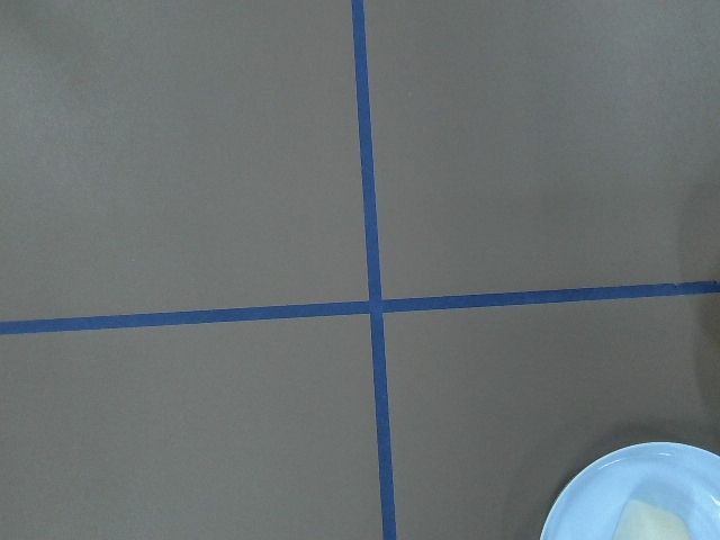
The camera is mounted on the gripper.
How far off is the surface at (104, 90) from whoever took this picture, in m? about 0.421 meters
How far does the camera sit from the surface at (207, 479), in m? about 0.391 meters
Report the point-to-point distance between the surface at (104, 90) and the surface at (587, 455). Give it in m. about 0.473 meters
